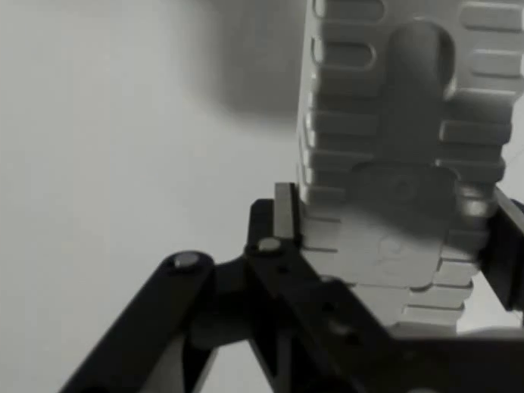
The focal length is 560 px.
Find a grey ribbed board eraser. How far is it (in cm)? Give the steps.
Location: (414, 47)
Opposite edges: (297, 135), (501, 151)
Size in the image = √((501 − 297)² + (151 − 135)²) = 205 px
Real size ≈ 5.4 cm
Distance = focal length × real size ÷ size in the image = 560 × 5.4 ÷ 205 = 14.8 cm
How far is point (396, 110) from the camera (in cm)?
14.1
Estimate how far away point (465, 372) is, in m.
0.09
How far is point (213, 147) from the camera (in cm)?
34.0
